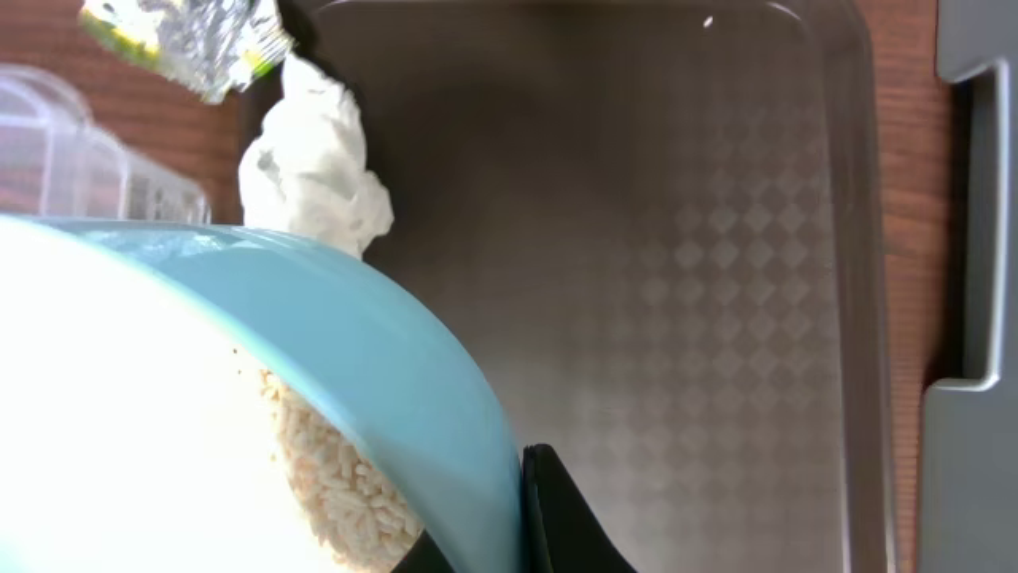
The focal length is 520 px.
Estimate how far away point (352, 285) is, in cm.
8.8
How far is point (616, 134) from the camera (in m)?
0.253
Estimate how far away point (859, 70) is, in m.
0.245
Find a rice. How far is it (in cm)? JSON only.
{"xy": [338, 508], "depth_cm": 11.7}
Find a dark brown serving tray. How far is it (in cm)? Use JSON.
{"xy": [624, 148], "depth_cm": 25.3}
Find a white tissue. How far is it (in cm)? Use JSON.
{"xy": [312, 193], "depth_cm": 23.4}
